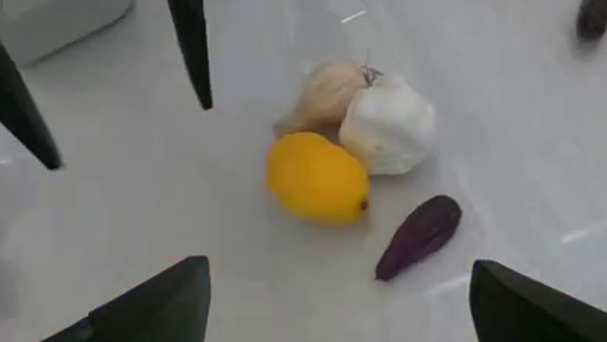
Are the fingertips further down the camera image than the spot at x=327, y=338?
No.
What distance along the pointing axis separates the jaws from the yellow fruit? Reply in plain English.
The approach depth from the fingertips to the yellow fruit is about 160 millimeters.
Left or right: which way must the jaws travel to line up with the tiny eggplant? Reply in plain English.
To bring the tool in line with the tiny eggplant, nudge it right.
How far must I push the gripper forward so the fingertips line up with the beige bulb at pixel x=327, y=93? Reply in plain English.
The remaining forward travel before the fingers are even with the beige bulb at pixel x=327, y=93 is 207 millimeters.
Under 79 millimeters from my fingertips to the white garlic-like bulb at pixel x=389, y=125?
no
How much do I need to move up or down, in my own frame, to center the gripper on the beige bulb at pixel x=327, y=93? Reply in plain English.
Aligning the fingers with the beige bulb at pixel x=327, y=93, as seen in the wrist camera, takes a vertical move of 5 millimeters up.
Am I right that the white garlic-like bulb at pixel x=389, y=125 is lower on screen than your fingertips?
No.
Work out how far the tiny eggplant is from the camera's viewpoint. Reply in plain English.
The depth of the tiny eggplant is 271 millimeters.
